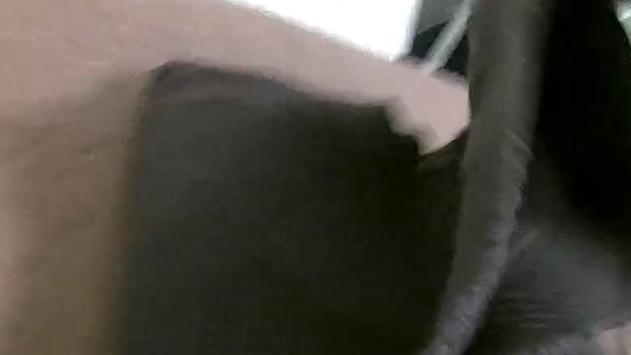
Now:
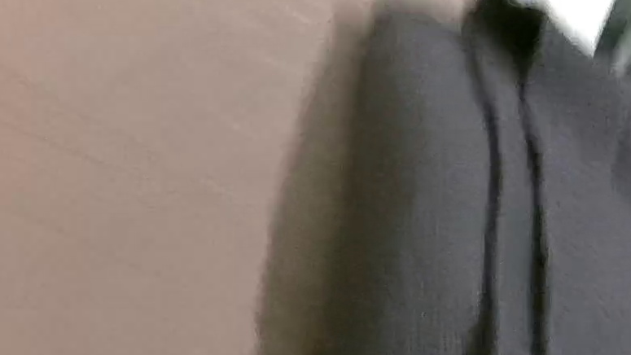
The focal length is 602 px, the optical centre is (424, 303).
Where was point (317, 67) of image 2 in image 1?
[99, 152]
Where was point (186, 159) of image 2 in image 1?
out of view
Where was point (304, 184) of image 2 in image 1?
[91, 261]
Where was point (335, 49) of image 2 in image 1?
[116, 131]
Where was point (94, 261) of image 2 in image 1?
out of view
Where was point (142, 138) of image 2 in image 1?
out of view
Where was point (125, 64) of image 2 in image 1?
out of view
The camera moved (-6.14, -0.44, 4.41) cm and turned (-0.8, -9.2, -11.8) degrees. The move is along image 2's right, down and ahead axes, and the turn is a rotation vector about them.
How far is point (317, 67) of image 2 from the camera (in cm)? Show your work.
Match in image 1: (99, 152)
Lens distortion: too large to triangulate
Estimated depth ≈ 28.3 cm
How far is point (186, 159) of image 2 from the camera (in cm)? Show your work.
Match in image 1: out of view, so can't triangulate
Estimated depth ≈ 21.1 cm
